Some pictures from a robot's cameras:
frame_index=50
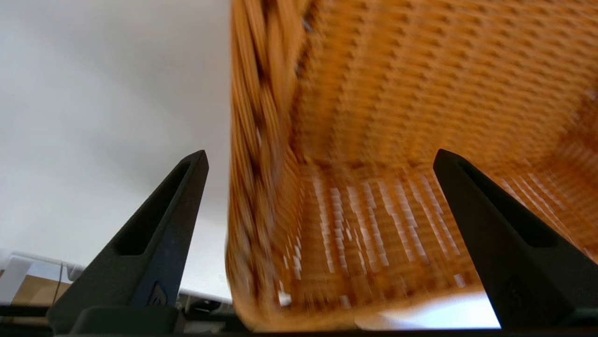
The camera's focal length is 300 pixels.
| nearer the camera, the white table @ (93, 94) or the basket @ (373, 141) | the white table |
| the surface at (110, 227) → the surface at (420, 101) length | 202 mm |
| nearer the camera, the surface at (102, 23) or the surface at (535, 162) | the surface at (102, 23) |
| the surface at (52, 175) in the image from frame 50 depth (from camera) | 149 mm |
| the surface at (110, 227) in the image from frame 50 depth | 174 mm |
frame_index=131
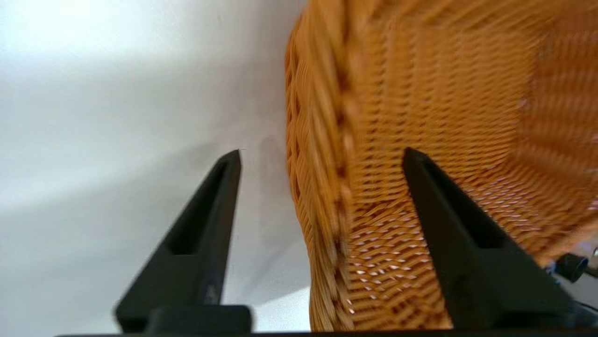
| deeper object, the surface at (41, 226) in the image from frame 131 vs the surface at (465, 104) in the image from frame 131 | the surface at (465, 104) in the image from frame 131 |
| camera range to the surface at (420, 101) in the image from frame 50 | 190 mm |
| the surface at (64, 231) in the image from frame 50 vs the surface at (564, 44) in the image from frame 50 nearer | the surface at (64, 231) in the image from frame 50 |
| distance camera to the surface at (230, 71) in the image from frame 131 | 156 mm |
